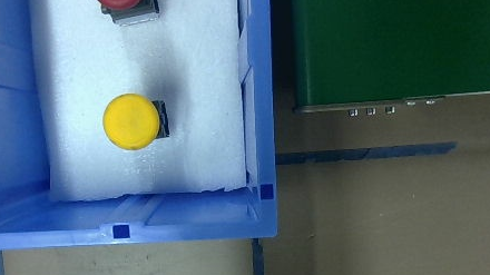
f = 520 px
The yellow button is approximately 4 centimetres in width.
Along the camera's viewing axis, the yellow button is 35 centimetres out.
